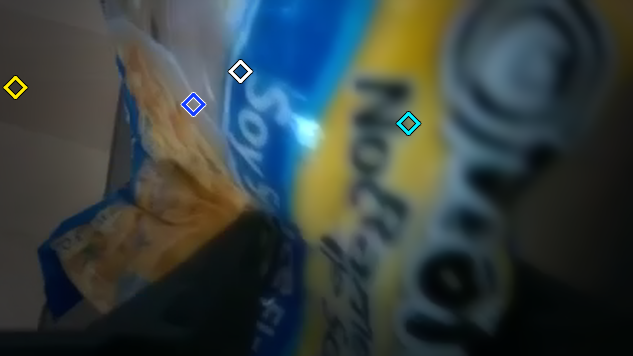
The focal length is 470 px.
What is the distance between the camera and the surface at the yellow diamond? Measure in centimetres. 19 centimeters
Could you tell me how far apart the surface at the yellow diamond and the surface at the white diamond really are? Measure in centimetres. 17 centimeters
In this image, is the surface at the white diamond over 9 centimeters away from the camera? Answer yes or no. No
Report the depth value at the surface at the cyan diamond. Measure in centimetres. 6 centimeters
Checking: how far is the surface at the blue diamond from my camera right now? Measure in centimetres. 8 centimeters
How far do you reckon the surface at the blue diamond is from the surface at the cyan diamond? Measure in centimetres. 4 centimeters
